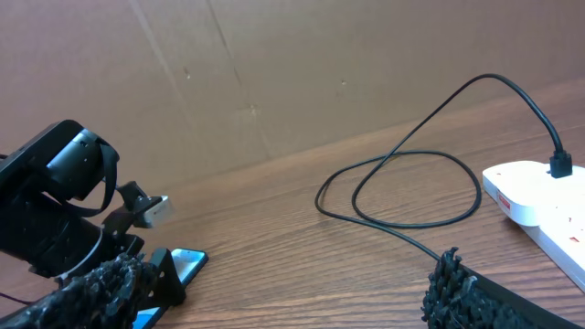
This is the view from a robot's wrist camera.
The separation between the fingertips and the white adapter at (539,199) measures 266 millimetres.
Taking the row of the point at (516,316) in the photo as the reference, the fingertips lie above it.
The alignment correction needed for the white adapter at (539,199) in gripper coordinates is 213 millimetres right and 62 millimetres down.
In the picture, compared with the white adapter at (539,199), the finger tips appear lower.
